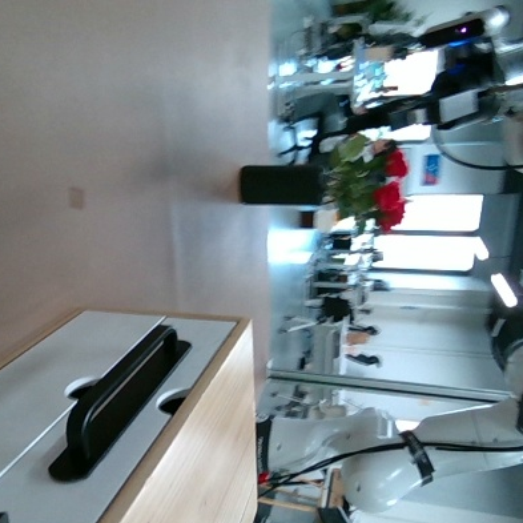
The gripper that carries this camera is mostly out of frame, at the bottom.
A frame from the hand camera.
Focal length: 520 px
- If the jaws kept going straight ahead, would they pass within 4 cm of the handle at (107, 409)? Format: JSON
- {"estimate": false}
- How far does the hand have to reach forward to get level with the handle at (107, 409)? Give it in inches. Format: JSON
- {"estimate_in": 7.9}
